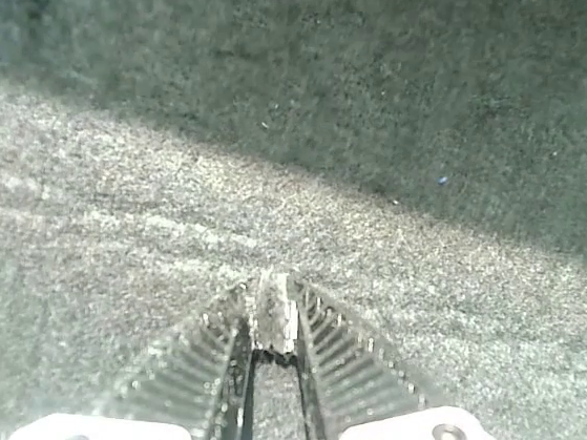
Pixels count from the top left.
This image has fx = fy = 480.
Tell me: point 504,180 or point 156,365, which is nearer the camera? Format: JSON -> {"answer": "point 156,365"}
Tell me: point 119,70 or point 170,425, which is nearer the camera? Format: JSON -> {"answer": "point 170,425"}
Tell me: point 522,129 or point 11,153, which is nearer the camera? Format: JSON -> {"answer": "point 11,153"}
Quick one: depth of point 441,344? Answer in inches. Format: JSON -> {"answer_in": 5.3}
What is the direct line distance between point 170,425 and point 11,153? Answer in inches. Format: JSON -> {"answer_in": 3.2}
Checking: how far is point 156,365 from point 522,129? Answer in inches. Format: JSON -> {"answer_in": 4.8}
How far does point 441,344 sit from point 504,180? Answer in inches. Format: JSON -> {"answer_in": 2.0}
